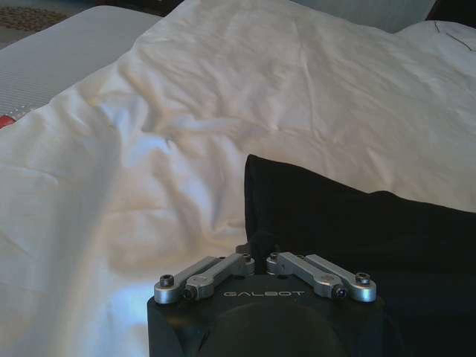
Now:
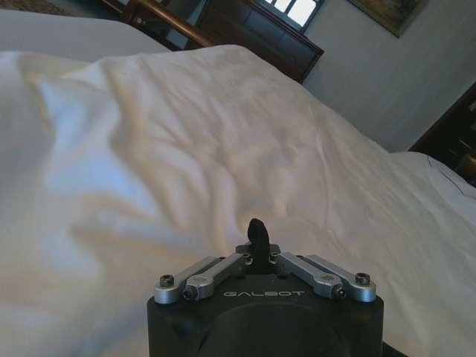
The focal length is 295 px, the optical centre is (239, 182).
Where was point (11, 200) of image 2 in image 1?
[120, 172]
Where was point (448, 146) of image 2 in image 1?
out of view
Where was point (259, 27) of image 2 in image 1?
out of view
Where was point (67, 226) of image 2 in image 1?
[151, 176]
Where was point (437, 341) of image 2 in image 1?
[401, 179]
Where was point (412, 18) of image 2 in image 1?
out of view
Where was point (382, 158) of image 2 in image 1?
[380, 44]
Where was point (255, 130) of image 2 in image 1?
[243, 73]
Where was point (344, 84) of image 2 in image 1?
out of view
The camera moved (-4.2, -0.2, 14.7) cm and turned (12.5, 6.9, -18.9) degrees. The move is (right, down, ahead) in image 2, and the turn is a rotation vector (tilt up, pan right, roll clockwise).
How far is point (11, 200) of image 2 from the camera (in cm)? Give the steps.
Same point in image 1: (120, 172)
Lens distortion: small
Corrected for the turn = (120, 172) rotated by (-12.5, -6.9, 18.9) degrees = (76, 190)
Shift in x = 76 - 11 = 65 px
Pixels from centre = 76 - 239 = -163 px
Depth = (focal length * move right - pixels from centre * move ahead) / shift = (295 * (-4.2) - (-163) * 14.7) / 65 = (-1239 - (-2396.1)) / 65 = 1157.1 / 65 = 17.8 cm
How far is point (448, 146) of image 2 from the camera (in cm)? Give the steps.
Same point in image 1: out of view, so can't triangulate
Depth by eye ~ 319.1 cm
